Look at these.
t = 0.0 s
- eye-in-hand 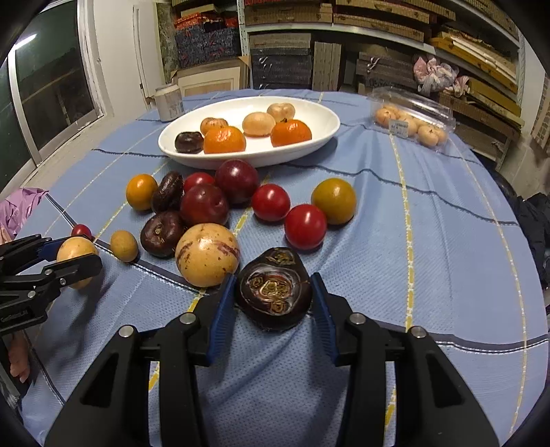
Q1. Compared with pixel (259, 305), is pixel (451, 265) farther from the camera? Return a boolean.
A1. true

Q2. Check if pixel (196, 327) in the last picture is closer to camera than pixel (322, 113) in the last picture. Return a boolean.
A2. true

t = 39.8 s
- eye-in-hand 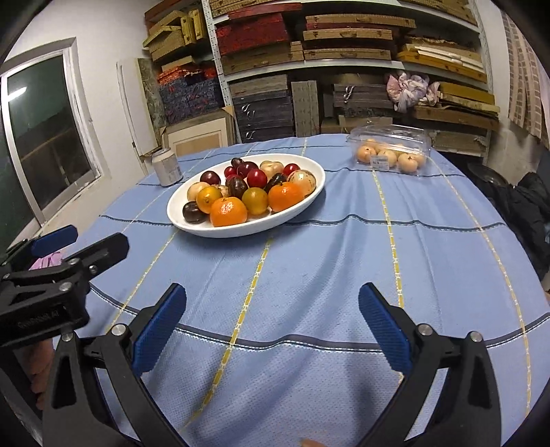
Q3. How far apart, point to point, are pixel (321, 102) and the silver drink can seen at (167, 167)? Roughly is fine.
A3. I'd say 1175 mm.

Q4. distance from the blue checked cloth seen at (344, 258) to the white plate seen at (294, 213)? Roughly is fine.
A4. Looks like 81 mm.

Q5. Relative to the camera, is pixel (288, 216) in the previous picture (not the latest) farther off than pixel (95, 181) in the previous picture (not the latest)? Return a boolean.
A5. false

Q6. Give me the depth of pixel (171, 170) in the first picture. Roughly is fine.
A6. Around 252 mm.

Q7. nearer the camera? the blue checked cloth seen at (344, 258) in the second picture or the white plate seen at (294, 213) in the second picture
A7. The blue checked cloth, by the look of it.

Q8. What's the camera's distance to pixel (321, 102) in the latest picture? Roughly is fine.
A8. Roughly 1219 mm.

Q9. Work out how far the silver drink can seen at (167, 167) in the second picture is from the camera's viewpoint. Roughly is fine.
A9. Depth: 466 mm.

